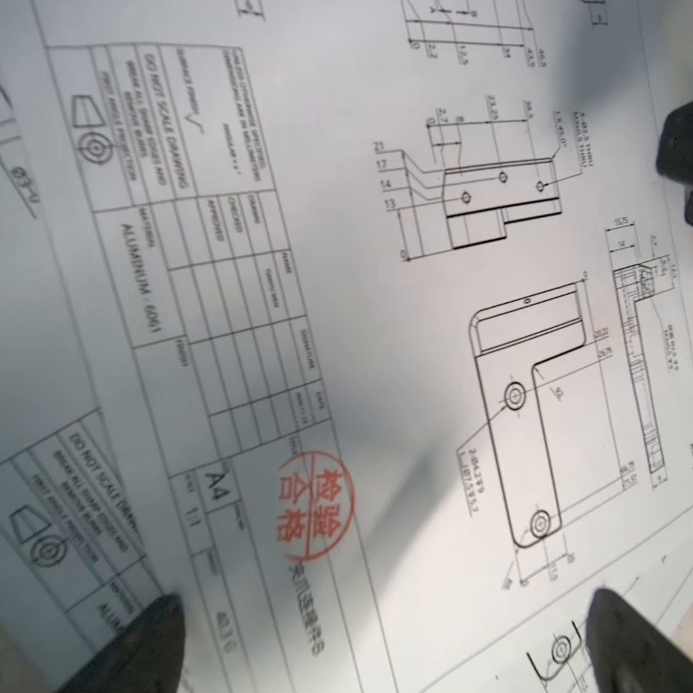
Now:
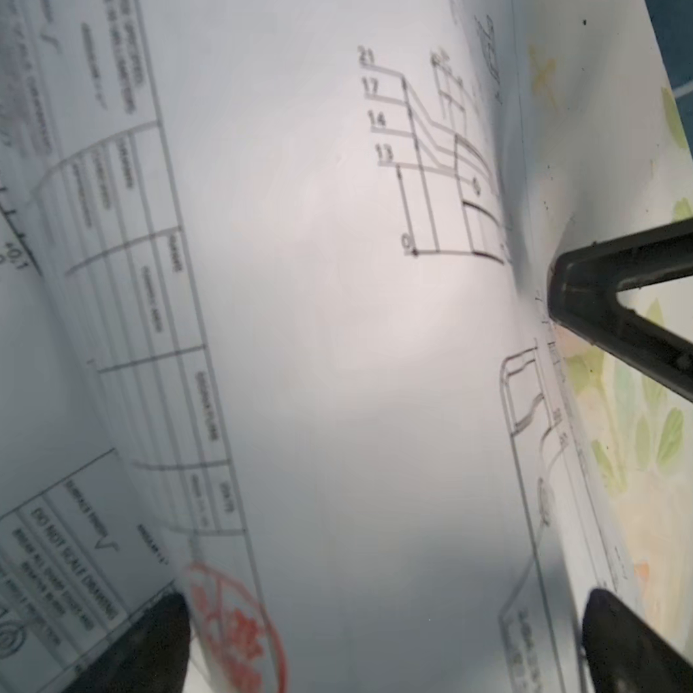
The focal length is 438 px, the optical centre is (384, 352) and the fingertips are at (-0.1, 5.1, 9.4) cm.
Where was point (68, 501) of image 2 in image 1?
[102, 430]
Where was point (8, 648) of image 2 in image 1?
[51, 558]
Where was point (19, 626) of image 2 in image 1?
[61, 540]
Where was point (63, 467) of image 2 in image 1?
[96, 397]
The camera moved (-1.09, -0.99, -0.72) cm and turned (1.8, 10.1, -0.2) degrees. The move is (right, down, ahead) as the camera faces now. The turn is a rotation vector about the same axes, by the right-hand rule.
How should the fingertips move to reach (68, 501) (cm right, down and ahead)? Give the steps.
Match in image 1: (102, 430)
Lens distortion: small
Corrected for the turn = (102, 430) rotated by (-1.8, -10.1, 0.2) degrees = (-26, 456)
Shift in x = -26 - 68 = -94 px
Pixels from centre = -26 - 384 = -410 px
Depth = (focal length * move right - pixels from centre * move ahead) / shift = (438 * (-1.09) - (-410) * (-0.72)) / (-94) = (-477.42 - 295.2) / (-94) = -772.62 / (-94) = 8.2 cm
Right of the camera ~ -5.9 cm
Down from the camera ~ 2.6 cm
From the fingertips = (right, down, depth) - fingertips = (-5.9, 2.6, 8.2) - (-0.1, 5.1, 9.4) = (-5.8, -2.5, -1.2) cm
Would the fingertips close on that exact spot? no
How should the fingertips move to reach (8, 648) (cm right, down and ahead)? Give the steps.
Match in image 1: (51, 558)
Lens distortion: small
Corrected for the turn = (51, 558) rotated by (-1.8, -10.1, 0.2) degrees = (-100, 612)
Shift in x = -100 - 8 = -108 px
Pixels from centre = -100 - 384 = -484 px
Depth = (focal length * move right - pixels from centre * move ahead) / shift = (438 * (-1.09) - (-484) * (-0.72)) / (-108) = (-477.42 - 348.48) / (-108) = -825.9 / (-108) = 7.6 cm
Right of the camera ~ -6.6 cm
Down from the camera ~ 4.8 cm
From the fingertips = (right, down, depth) - fingertips = (-6.6, 4.8, 7.6) - (-0.1, 5.1, 9.4) = (-6.5, -0.3, -1.8) cm
Would the fingertips close on that exact spot? no
